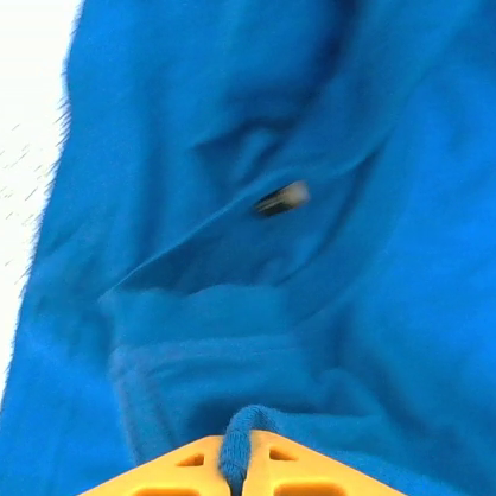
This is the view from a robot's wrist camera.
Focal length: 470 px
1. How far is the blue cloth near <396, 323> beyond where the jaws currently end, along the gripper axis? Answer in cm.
8.1 cm
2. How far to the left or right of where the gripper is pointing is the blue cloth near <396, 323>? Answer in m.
right: 0.060 m
